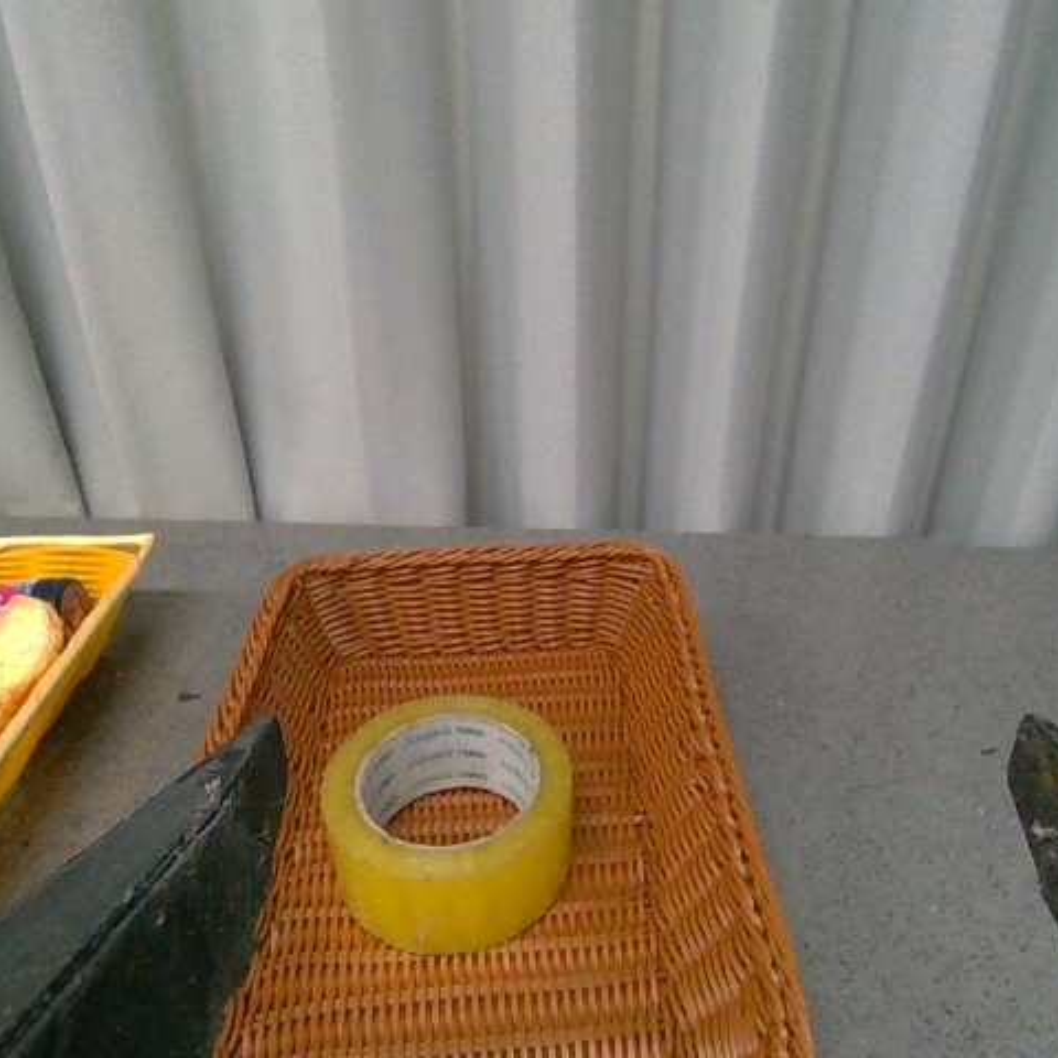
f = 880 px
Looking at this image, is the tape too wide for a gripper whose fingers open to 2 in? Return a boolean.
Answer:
True
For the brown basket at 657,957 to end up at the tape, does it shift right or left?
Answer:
Left
